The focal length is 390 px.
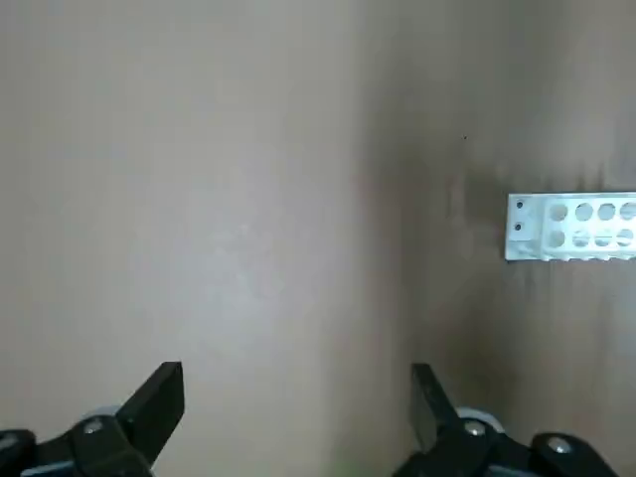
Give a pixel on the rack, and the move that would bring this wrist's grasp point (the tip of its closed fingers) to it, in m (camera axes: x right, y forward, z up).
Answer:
(570, 227), offset (0.327, 0.330, 0.072)

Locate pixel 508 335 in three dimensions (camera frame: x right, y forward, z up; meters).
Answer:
(0.303, 0.616, -0.147)

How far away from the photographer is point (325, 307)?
1.990 ft

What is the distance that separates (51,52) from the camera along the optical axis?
53.3 centimetres

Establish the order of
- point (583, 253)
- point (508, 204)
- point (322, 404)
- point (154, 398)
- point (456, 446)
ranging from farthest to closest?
1. point (322, 404)
2. point (508, 204)
3. point (583, 253)
4. point (154, 398)
5. point (456, 446)

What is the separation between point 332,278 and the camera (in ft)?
1.961

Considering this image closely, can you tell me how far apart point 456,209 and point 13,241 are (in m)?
0.675

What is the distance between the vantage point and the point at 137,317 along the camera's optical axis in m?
0.608

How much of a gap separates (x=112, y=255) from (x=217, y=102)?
282 mm

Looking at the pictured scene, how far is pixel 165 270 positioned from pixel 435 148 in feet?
1.465

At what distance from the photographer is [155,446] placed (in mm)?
116

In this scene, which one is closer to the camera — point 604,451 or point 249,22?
point 249,22

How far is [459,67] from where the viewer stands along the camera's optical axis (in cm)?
53.9

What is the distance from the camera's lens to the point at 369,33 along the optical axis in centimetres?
53.1

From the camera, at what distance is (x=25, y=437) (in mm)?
95

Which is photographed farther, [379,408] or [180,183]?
[379,408]

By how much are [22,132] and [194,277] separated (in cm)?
32.1

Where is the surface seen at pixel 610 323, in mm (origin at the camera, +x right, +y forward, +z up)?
(467, 614, -128)
